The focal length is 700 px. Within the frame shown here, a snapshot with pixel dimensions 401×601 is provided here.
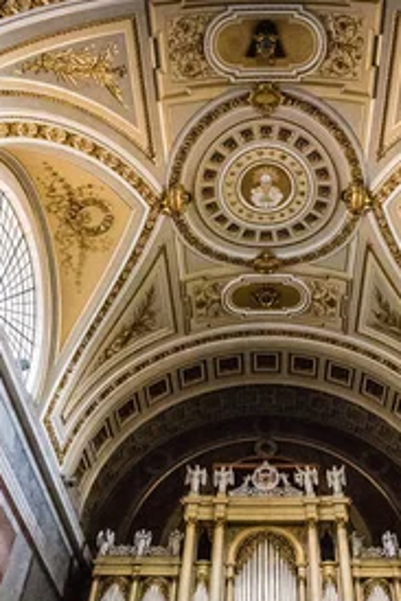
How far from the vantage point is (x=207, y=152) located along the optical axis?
47.2ft

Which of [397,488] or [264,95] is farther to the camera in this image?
[397,488]

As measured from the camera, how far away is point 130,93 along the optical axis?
43.0ft

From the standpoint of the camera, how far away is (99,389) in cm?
1594

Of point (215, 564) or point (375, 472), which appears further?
point (375, 472)

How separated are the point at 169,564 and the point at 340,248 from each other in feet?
25.8

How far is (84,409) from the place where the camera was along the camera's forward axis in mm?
15647

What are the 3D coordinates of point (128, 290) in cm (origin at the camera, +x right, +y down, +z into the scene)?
(-152, -19, 1534)

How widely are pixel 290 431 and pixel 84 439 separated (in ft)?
20.4

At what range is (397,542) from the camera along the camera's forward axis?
16.6 m

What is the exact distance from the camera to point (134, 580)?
14931 mm

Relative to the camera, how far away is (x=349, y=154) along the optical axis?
13951 millimetres

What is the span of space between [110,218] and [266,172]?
3.37 meters

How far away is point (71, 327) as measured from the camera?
1492 cm

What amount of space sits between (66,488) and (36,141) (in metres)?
6.95

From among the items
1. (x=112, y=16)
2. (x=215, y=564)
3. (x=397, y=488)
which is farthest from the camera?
(x=397, y=488)

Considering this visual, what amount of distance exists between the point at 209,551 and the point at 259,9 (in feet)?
37.6

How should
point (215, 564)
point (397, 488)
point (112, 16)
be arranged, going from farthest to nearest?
point (397, 488) → point (215, 564) → point (112, 16)

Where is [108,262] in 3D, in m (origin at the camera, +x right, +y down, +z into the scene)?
(-1.87, -0.77, 14.87)

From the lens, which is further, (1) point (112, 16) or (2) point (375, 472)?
(2) point (375, 472)

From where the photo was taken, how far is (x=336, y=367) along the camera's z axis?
58.4 feet

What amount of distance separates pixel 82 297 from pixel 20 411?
325 centimetres

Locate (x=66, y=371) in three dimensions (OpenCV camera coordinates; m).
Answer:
(-2.70, 1.48, 14.64)
